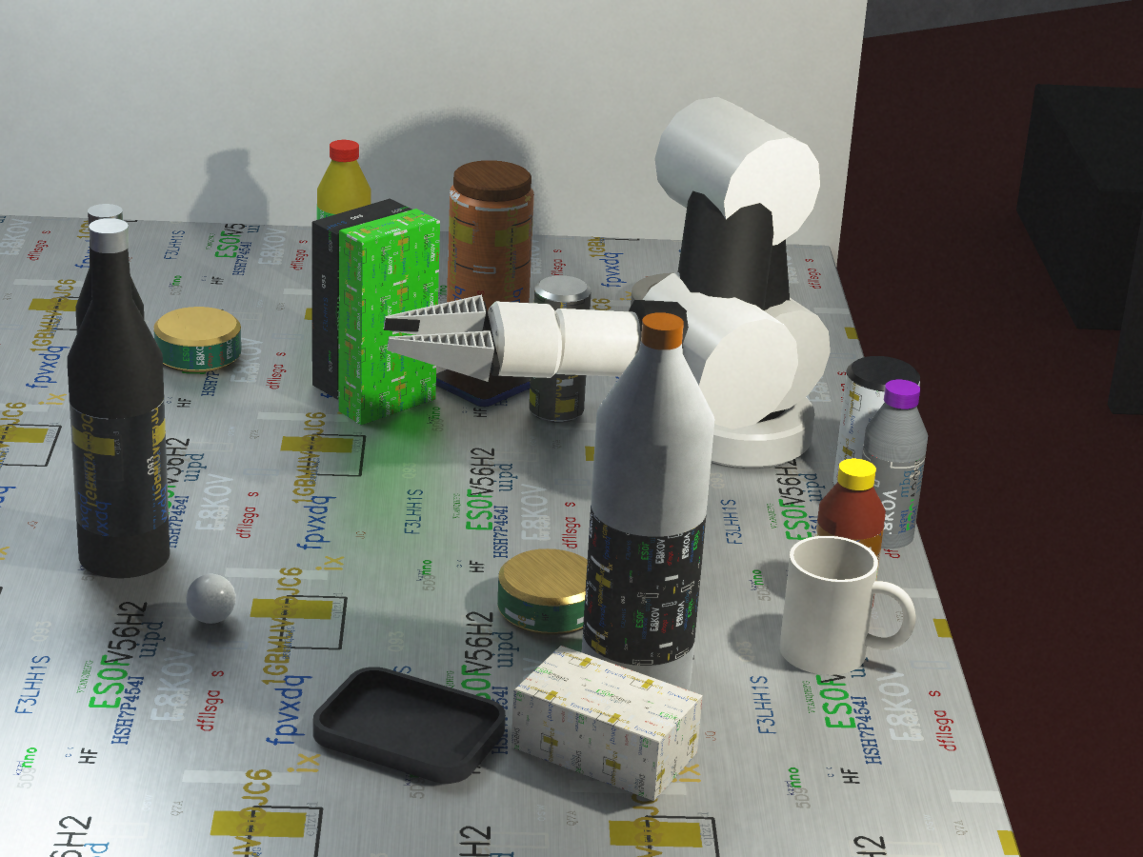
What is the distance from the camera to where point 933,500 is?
11.865 ft

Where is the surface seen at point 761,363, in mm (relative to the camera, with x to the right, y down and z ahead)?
(161, -55, 1934)

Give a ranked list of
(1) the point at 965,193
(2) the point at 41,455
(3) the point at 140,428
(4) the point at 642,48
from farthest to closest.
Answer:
1. (1) the point at 965,193
2. (4) the point at 642,48
3. (2) the point at 41,455
4. (3) the point at 140,428

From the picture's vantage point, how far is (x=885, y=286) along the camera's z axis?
4.34 meters

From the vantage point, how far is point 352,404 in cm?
215.0

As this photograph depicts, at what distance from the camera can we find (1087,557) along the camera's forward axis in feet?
11.43

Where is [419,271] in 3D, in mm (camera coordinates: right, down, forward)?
(-142, -146, 2124)

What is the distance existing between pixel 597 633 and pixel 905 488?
0.36 m

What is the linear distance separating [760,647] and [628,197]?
83.5 centimetres

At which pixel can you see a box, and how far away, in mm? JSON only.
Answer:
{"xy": [606, 722], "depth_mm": 1654}

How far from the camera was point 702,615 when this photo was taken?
1.89m

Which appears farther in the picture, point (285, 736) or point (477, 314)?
point (477, 314)

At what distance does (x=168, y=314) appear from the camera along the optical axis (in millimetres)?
2261

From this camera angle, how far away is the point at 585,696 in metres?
1.68

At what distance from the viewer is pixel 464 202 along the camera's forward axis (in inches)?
90.75

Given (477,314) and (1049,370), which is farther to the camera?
(1049,370)

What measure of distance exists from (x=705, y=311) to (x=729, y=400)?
0.255ft

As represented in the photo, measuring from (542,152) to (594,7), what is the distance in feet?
0.58
